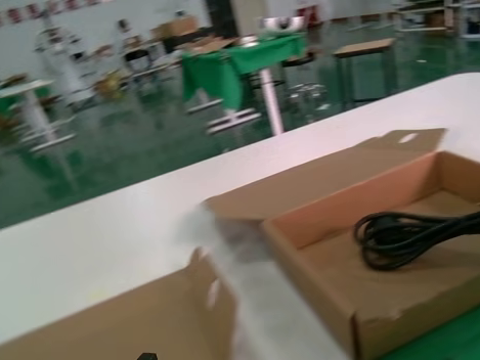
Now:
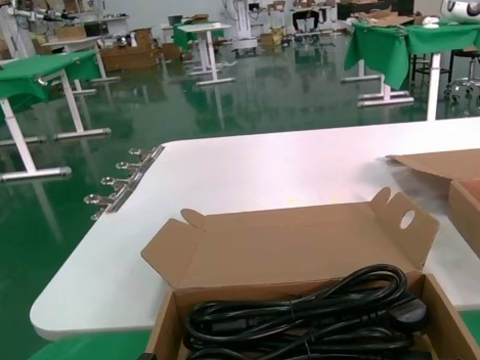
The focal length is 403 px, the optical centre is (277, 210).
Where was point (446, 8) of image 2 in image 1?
[258, 26]
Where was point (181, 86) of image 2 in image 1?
[19, 155]
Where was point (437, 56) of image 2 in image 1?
[266, 71]
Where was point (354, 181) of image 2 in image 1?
[172, 242]
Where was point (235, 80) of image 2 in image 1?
[77, 135]
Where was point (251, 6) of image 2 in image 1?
[75, 56]
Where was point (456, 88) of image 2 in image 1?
[294, 96]
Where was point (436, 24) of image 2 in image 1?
[255, 41]
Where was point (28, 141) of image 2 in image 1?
out of view
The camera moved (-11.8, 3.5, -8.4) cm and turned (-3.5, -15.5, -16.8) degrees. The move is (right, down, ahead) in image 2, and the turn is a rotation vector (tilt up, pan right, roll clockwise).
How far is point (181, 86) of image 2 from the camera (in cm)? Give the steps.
In image 1: (19, 155)
Lens distortion: small
Corrected for the turn = (19, 155) rotated by (3.5, 15.5, 16.8) degrees = (175, 87)
Disparity in x = 175 − 181 = -6 px, too small to triangulate
Estimated depth ≈ 506.5 cm
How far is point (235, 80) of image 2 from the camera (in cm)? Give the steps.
In image 1: (77, 135)
Lens distortion: small
Corrected for the turn = (77, 135) rotated by (3.5, 15.5, 16.8) degrees = (227, 80)
Disparity in x = 227 − 235 = -8 px, too small to triangulate
Estimated depth ≈ 508.4 cm
